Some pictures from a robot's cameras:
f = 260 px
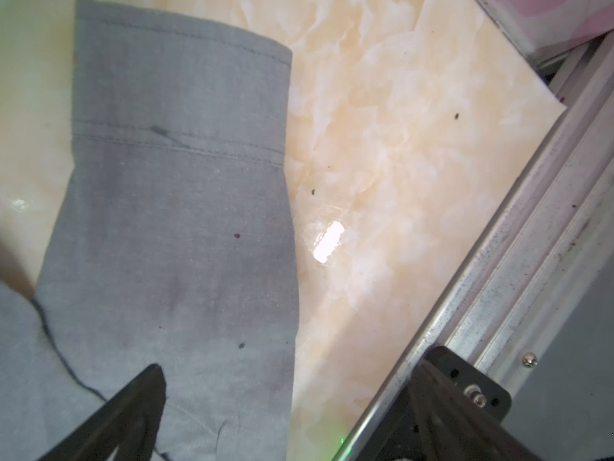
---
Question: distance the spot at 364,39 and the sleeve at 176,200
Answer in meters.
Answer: Approx. 0.124 metres

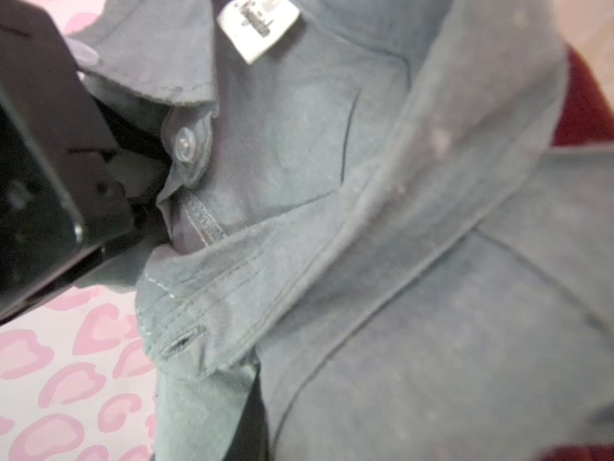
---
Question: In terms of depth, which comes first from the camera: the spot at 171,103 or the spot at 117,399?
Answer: The spot at 171,103

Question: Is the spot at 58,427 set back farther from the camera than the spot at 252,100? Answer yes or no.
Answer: Yes

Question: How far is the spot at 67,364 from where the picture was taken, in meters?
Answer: Approx. 0.296 metres

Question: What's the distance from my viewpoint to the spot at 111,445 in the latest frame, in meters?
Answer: Approx. 0.355 metres

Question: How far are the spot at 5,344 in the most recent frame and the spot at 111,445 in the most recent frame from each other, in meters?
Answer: Approx. 0.209 metres

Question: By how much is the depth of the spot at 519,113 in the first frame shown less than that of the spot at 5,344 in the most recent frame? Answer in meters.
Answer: 0.089 metres

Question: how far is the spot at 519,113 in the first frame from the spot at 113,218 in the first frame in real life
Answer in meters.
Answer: Approx. 0.234 metres

